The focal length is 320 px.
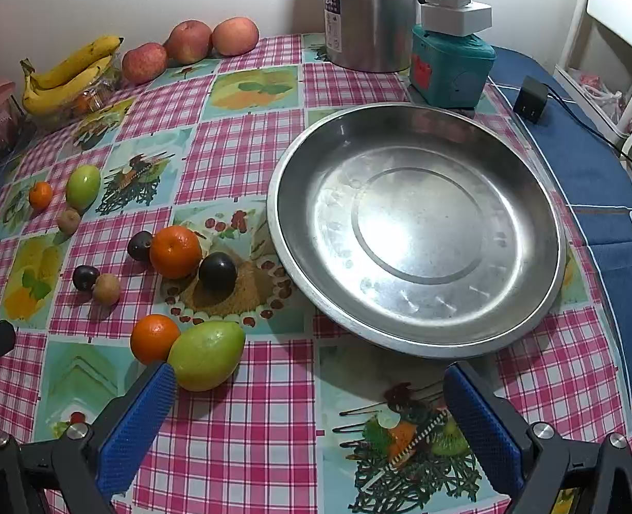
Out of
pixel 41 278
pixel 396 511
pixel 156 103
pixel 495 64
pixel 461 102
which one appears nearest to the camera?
pixel 396 511

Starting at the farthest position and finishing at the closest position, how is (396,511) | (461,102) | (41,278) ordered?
1. (461,102)
2. (41,278)
3. (396,511)

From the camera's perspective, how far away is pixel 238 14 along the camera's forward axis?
405mm

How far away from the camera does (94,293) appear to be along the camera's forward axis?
8.01 inches

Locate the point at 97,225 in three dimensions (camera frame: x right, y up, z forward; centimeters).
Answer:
(-22.1, 3.5, 26.5)

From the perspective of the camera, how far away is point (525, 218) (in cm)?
22.8

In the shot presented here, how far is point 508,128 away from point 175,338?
15.69 inches

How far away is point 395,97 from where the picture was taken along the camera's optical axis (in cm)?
32.9

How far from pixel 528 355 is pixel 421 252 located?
0.11m

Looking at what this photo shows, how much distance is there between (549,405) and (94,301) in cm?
36.4

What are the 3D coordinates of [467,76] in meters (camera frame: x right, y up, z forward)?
(0.165, 0.197, 0.273)

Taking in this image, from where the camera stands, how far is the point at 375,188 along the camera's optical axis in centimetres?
26.1

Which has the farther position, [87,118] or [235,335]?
[87,118]

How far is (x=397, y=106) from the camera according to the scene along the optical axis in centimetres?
27.0

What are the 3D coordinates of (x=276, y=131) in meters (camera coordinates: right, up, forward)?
(-0.039, 0.130, 0.306)

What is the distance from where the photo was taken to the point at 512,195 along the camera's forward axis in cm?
24.1

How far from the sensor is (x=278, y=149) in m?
0.29

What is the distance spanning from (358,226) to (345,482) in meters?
0.18

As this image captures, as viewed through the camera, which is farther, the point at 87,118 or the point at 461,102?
the point at 87,118

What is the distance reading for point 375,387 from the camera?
18.0 centimetres

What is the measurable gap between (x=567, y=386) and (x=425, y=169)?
219mm

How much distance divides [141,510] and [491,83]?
599mm

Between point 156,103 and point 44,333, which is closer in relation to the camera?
point 44,333
